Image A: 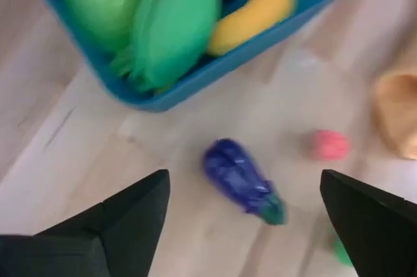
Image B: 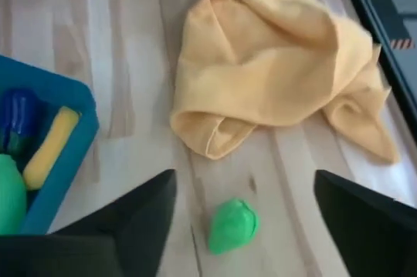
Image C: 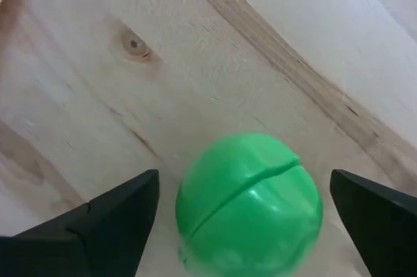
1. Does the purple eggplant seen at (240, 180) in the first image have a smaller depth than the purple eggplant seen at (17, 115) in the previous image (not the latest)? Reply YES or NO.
YES.
